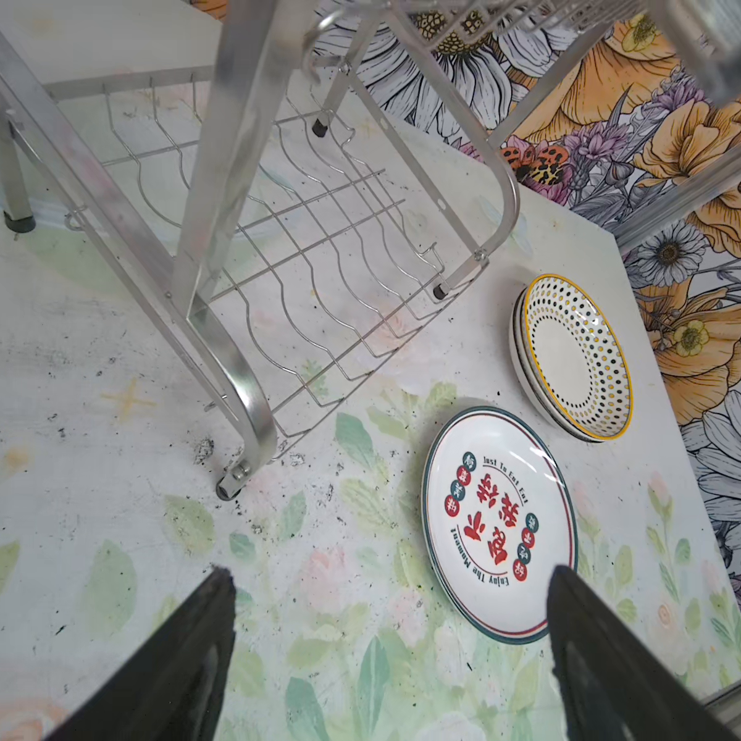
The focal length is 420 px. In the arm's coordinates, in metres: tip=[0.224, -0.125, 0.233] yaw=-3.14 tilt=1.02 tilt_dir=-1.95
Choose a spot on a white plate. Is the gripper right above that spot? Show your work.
White plate: pixel (497, 551)
Where the gripper would land: (217, 580)
Offset right in the picture ≈ 0.246 m
Offset up in the picture ≈ 0.020 m
Picture right, in the arm's axes = (cos(yaw), sin(yaw)) = (cos(-3.14), sin(-3.14)) = (-1.000, -0.002)
Picture up, in the arm's axes = (-sin(yaw), cos(yaw)) = (0.002, -1.000)
Move = offset right · picture right + offset up · picture up = 0.246 · (-1.000, -0.002) + 0.020 · (0.002, -1.000) = (-0.246, -0.020) m
Target = tip + move = (0.224, -0.125) + (-0.246, -0.020) = (-0.022, -0.145) m
Distance to move = √((-0.246)² + (-0.020)²) = 0.247 m
Lined up (within 0.02 m)? 0.247 ≥ 0.02, so no
